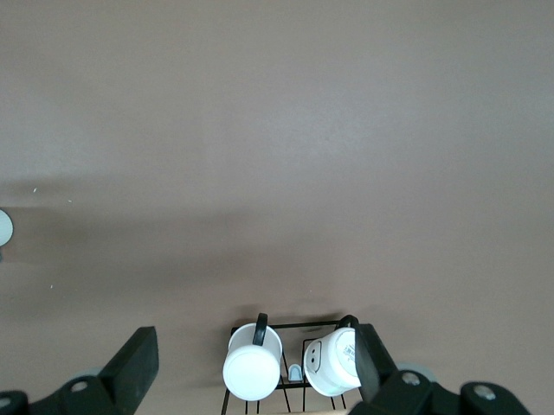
Q: Measure the gap from the fingertips to the cup at <253, 360>. [centimeters] Round it.
A: 38 cm
